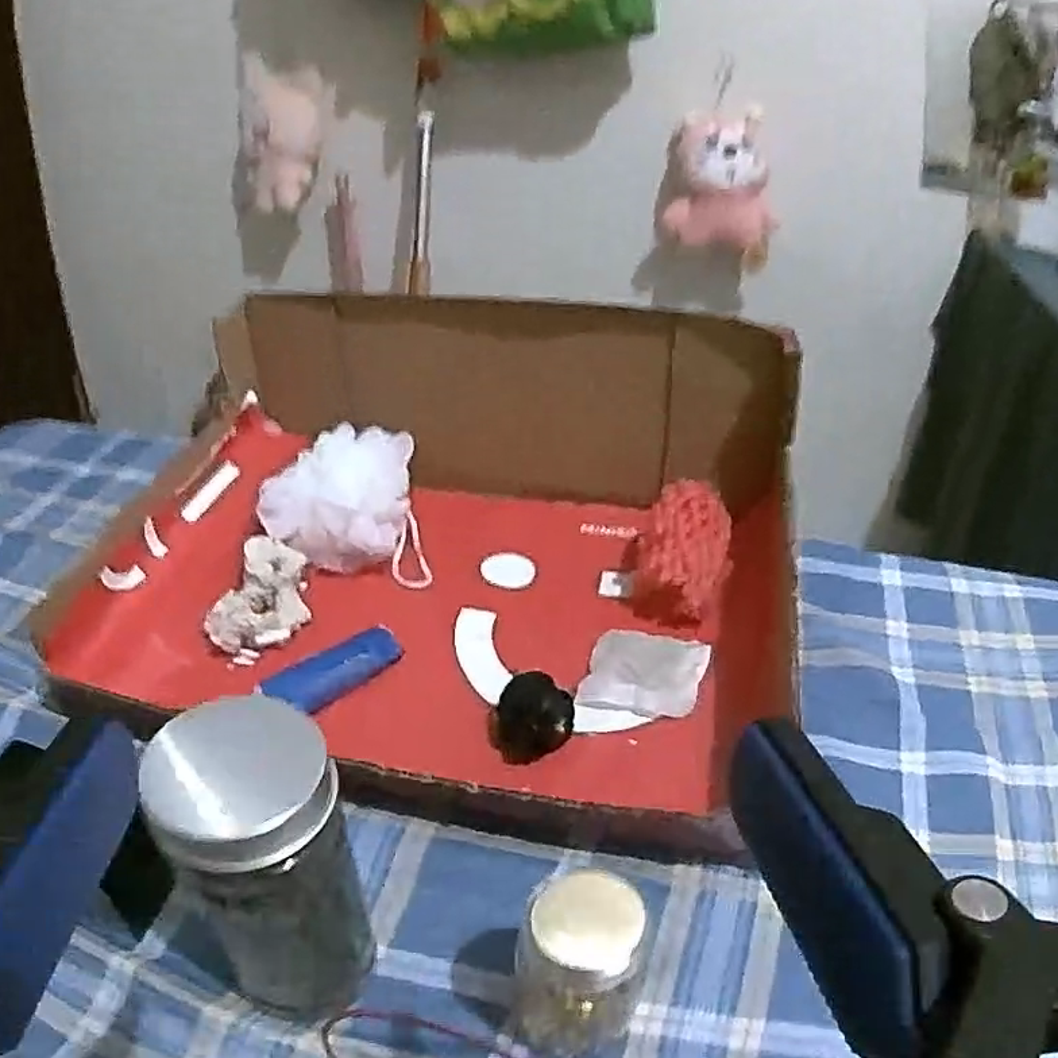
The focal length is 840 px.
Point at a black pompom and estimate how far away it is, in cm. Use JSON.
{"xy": [532, 714], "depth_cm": 35.6}
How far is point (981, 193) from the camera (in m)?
1.05
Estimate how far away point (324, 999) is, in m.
0.26
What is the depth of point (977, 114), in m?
1.00
